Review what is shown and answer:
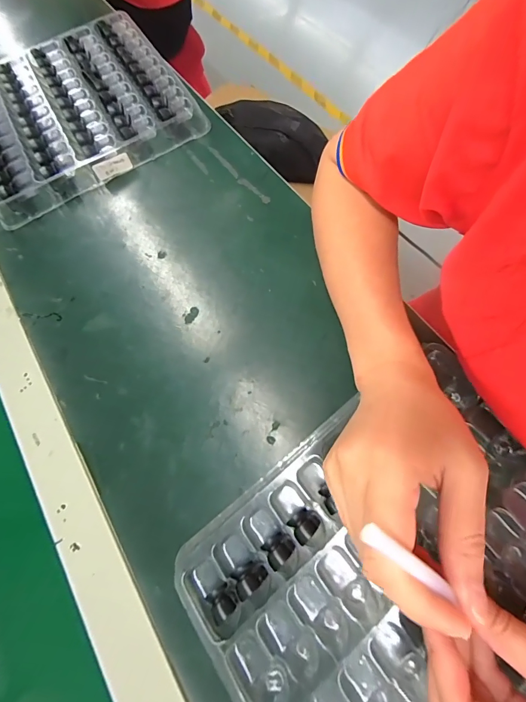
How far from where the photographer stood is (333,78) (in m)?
1.639

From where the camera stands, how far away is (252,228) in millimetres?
355

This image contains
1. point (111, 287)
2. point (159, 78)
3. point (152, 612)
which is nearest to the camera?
point (152, 612)

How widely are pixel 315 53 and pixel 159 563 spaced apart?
2.167 meters

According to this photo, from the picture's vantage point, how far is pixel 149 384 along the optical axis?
328mm

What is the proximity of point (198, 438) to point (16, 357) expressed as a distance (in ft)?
0.634

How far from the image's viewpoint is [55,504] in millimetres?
314

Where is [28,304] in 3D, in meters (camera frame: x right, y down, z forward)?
(-0.234, -0.051, 0.366)

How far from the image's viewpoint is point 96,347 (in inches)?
13.61

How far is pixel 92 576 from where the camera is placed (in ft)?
0.964

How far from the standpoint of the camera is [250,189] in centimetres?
36.8

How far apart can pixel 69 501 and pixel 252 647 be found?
17.2 cm

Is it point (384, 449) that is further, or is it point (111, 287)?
point (111, 287)

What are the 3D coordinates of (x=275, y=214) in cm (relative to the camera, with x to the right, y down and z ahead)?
(1.4, -14.6, 35.6)

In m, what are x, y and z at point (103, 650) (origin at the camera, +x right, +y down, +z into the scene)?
(-0.106, 0.196, 0.280)

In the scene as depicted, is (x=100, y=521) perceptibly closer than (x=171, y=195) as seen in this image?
Yes

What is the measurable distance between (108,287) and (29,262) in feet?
0.328

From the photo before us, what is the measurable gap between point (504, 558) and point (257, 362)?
223 mm

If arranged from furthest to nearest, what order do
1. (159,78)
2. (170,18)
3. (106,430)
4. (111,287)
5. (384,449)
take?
1. (170,18)
2. (159,78)
3. (111,287)
4. (106,430)
5. (384,449)

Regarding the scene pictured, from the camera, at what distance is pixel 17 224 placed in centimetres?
39.6

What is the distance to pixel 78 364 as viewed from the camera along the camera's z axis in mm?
341

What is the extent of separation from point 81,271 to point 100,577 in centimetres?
26.4
